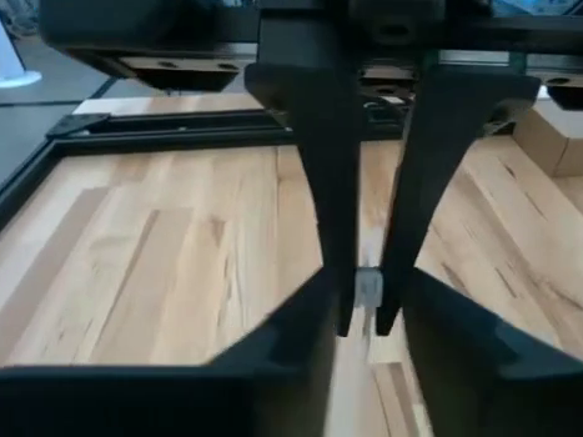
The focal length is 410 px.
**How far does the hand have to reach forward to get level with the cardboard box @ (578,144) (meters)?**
That'd be 0.343 m.

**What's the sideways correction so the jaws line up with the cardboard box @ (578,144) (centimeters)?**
25.2 cm right or so.

